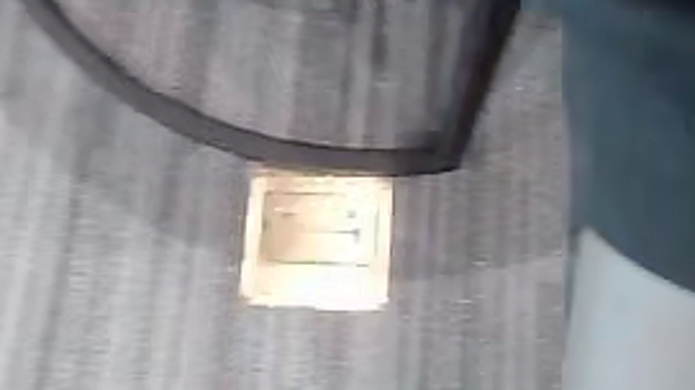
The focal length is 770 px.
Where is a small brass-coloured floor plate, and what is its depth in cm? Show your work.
Pixel: (316, 237)
Edge pixels: (245, 235), (391, 248)
Apparent size = √((391 - 245)² + (248 - 235)²) = 147 px
Physical size ≈ 12.7 cm
Distance from the camera = focal length × physical size / apparent size = 770 × 12.7 / 147 = 66.5 cm
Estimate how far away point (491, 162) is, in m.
0.69
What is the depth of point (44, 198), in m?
0.68
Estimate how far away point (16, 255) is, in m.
0.66
